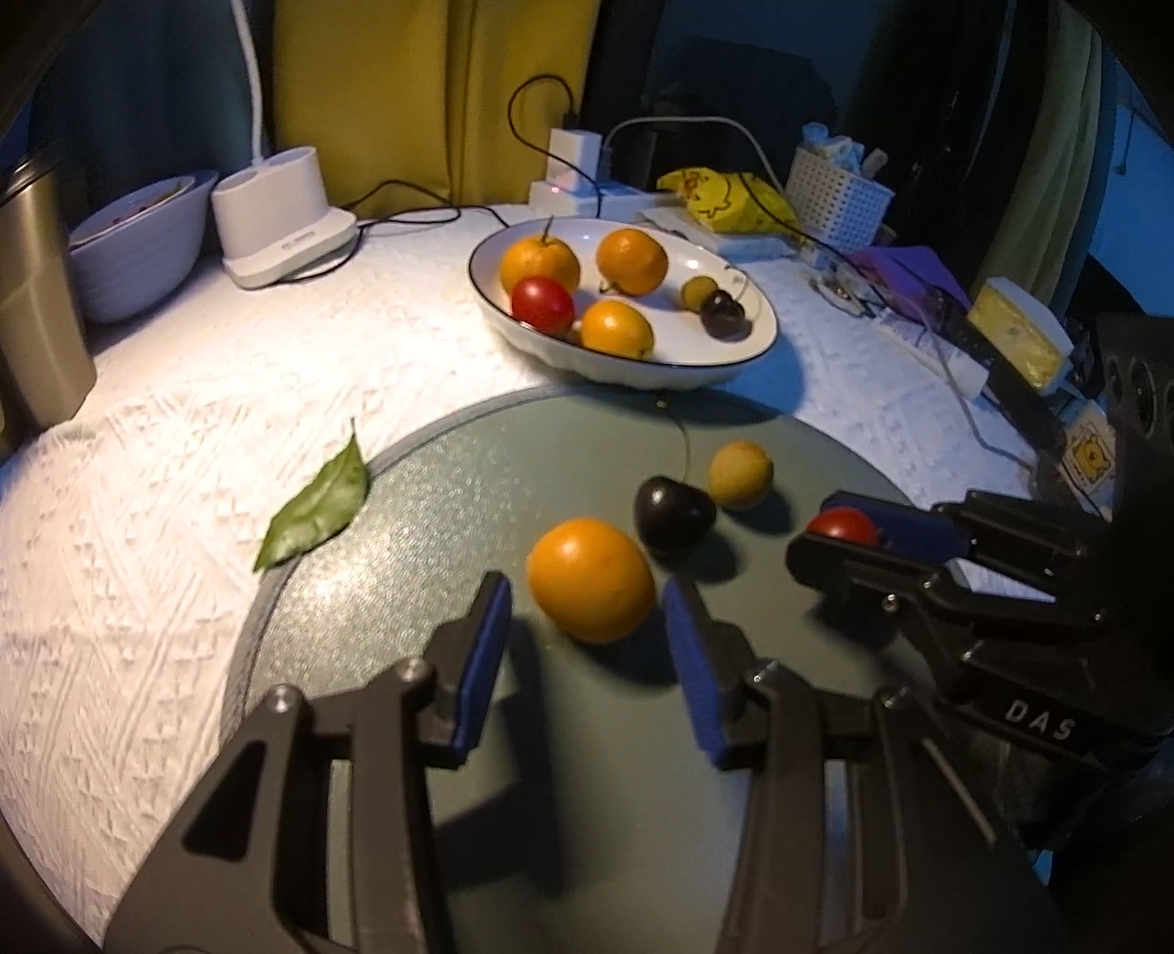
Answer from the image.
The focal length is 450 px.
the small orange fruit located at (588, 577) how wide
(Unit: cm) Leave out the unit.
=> 3.5
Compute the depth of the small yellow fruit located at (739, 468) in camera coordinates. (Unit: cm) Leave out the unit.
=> 15.7
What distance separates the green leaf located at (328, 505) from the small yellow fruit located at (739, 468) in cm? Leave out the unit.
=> 14.9
